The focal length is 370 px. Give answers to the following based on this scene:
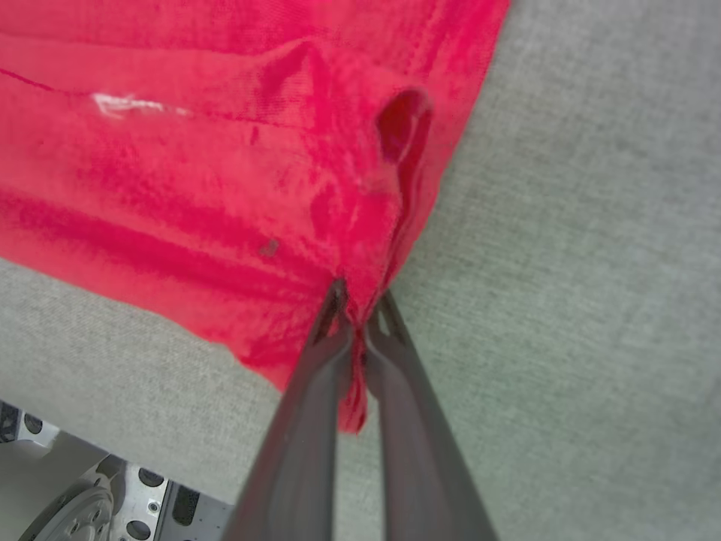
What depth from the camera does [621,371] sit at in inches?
3.93

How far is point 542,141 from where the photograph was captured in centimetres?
8.9

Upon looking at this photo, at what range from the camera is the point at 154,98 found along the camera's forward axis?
0.093m

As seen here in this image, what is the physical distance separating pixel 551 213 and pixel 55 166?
13.9 cm

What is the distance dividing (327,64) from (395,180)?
0.032 m

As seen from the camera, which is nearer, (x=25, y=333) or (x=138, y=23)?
(x=138, y=23)

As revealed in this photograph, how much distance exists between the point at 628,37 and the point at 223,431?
0.155m

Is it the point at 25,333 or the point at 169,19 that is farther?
the point at 25,333

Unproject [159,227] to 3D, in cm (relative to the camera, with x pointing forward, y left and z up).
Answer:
(10.4, 5.8, 1.3)

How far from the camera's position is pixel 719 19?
80mm

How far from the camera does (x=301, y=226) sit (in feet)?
0.314

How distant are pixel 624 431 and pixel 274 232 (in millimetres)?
114

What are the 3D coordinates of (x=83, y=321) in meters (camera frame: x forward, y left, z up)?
(0.115, 0.090, -0.016)

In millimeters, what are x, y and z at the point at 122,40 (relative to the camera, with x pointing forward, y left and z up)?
(94, 64, 62)

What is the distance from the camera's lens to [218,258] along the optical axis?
0.340 feet

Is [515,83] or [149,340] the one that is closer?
[515,83]

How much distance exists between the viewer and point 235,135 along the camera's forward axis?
0.094 meters

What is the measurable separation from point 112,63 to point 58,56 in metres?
0.018

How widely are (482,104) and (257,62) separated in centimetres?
5.6

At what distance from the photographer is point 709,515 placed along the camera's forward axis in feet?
0.351

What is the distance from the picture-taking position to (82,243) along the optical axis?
108 mm
